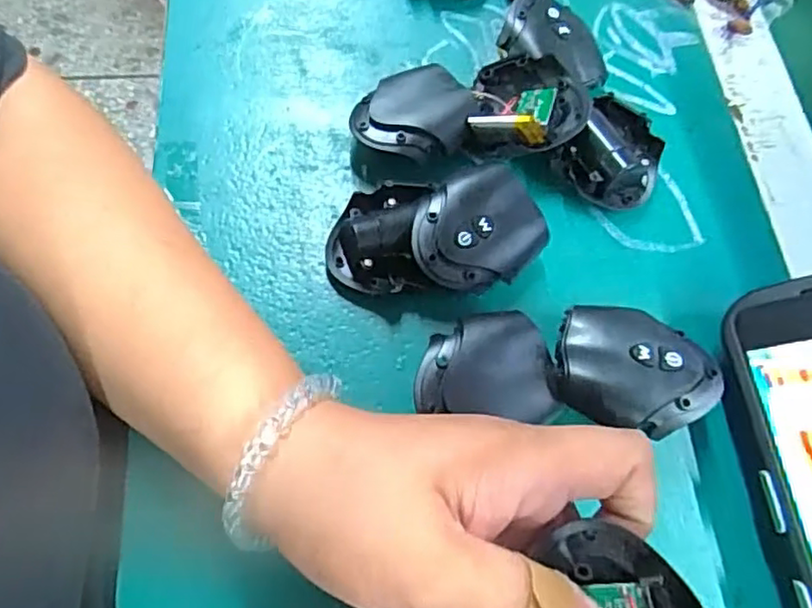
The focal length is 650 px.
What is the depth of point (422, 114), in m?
0.31
